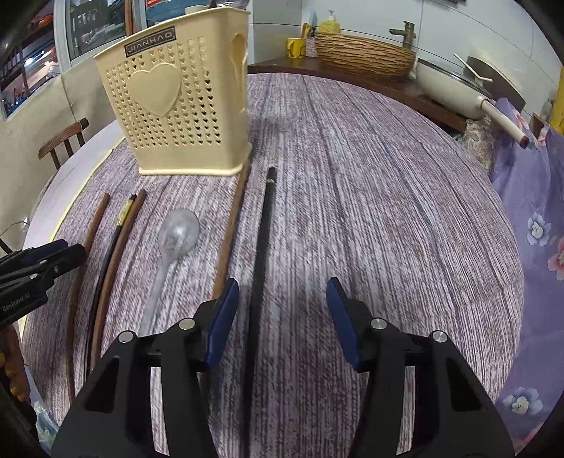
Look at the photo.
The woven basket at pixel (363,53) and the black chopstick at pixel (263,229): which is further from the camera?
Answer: The more distant is the woven basket.
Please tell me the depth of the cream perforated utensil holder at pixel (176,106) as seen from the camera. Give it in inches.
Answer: The depth is 5.7 in.
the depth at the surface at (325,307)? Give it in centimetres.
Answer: Looks like 12.6 cm.
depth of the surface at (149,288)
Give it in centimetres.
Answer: About 12.9 cm from the camera.
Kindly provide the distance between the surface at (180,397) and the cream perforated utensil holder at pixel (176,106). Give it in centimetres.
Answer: I get 19.0 cm.
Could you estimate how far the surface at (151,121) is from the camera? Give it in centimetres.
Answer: Roughly 15.6 cm.
